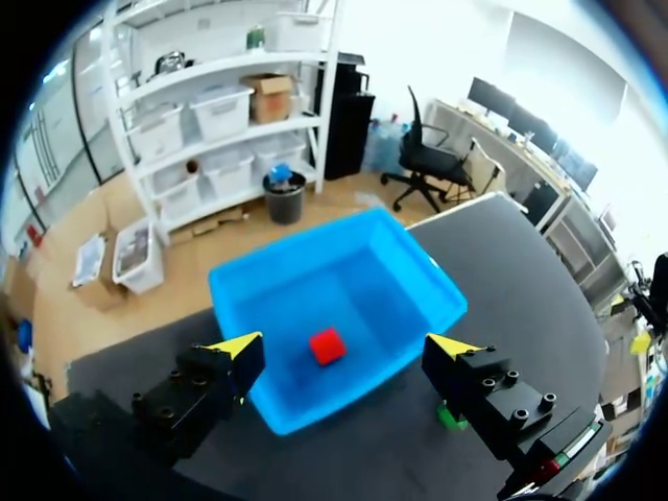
[request] Tell me which of point (505, 313) and point (293, 434) sits nearer to the lens. Answer in a sentence.
[reply] In the depth comparison of point (505, 313) and point (293, 434), the closer one is point (293, 434).
[request] Tell me which of point (435, 235) and point (477, 181) sits nearer to the lens. Answer in a sentence.
[reply] In the depth comparison of point (435, 235) and point (477, 181), the closer one is point (435, 235).
[request] Tell me which of point (265, 328) and point (295, 390) sits nearer to the lens. Answer in a sentence.
[reply] In the depth comparison of point (265, 328) and point (295, 390), the closer one is point (295, 390).
[request] Depth to point (222, 341), please. (Unit: meters) Answer in a sentence.
[reply] Along the camera's viewing axis, point (222, 341) is 0.218 metres out.
[request] How much distance lies between point (293, 434) and point (477, 181), point to point? (Unit: meters) Answer in a sentence.
[reply] The distance separating point (293, 434) and point (477, 181) is roughly 1.616 metres.
